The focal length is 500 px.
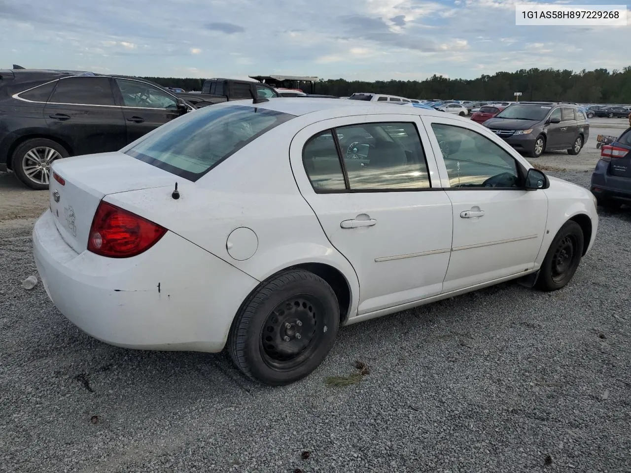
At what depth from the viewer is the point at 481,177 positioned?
12.2 feet

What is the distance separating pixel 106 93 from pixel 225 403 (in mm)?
6964

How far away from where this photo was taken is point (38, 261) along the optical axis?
2.90 metres

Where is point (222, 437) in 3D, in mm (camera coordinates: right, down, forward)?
(-461, 994, 2461)

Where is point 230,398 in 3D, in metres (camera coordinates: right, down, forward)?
(-0.47, 0.90, 2.77)

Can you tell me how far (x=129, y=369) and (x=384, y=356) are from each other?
1602 millimetres

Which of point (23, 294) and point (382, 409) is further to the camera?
point (23, 294)

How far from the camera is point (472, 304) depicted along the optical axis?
4.23 m

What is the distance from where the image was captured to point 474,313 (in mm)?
4062

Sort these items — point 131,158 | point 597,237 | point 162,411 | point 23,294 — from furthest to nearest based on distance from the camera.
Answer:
1. point 597,237
2. point 23,294
3. point 131,158
4. point 162,411

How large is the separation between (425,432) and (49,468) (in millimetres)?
1780

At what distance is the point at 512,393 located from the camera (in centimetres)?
295

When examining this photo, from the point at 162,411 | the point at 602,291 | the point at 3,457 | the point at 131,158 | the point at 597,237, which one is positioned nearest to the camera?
the point at 3,457

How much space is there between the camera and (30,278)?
13.5ft

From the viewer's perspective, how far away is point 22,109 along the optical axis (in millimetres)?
7352

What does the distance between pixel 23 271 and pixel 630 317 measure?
517 cm

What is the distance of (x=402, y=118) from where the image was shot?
336 centimetres

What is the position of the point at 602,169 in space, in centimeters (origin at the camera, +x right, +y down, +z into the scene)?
(451, -105, 783)

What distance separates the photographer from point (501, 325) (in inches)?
152

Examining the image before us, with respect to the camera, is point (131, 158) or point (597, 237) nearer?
point (131, 158)

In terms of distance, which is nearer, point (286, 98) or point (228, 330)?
point (228, 330)

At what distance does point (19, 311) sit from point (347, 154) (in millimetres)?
2640

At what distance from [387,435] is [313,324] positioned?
737mm
